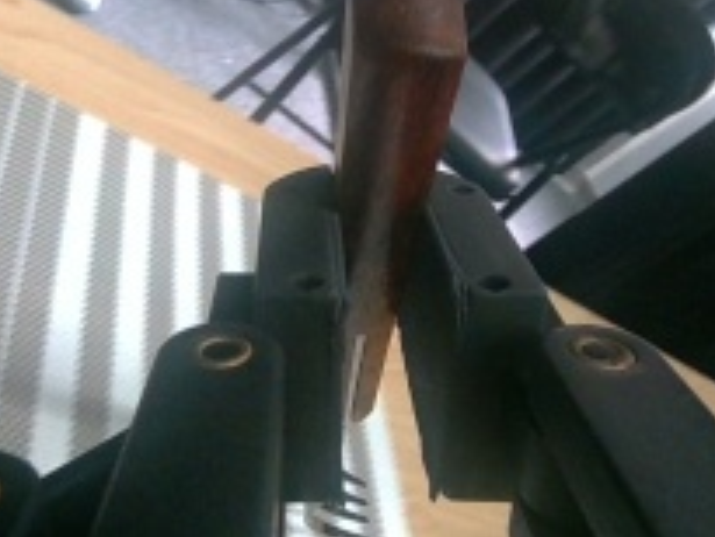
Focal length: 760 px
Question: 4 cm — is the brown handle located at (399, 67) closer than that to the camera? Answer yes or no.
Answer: No.

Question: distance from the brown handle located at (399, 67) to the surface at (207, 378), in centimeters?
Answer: 3.6 cm.

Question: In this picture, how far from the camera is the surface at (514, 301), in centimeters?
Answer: 7.7 cm.

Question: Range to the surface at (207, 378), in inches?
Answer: 2.7 in.

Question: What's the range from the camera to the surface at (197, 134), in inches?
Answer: 13.3 in.

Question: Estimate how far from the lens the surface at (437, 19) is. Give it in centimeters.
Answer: 7.6 cm.

